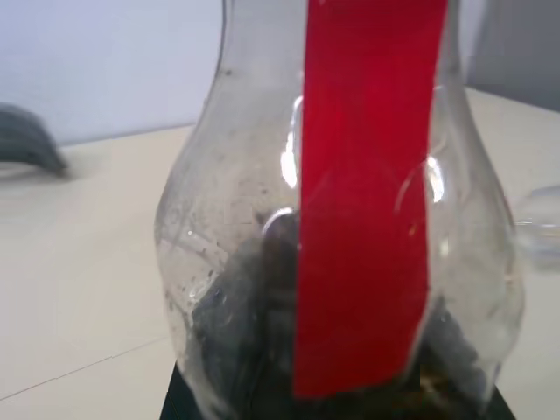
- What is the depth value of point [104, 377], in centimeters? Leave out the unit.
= 19.9
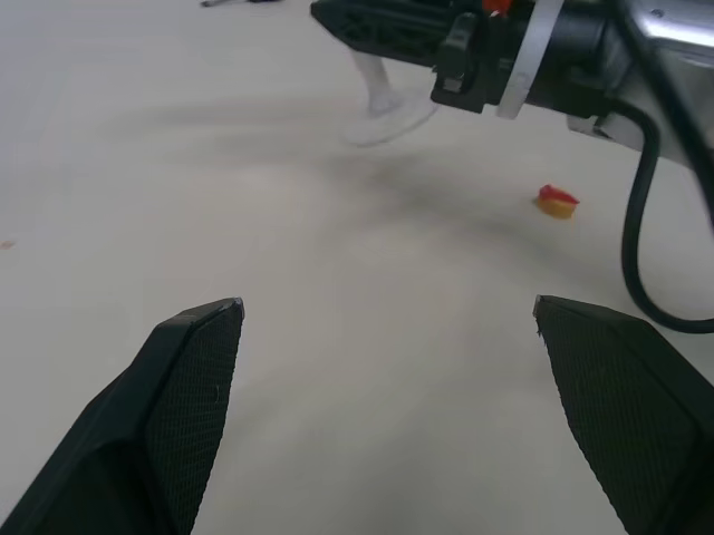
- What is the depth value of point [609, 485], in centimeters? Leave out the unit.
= 7.4
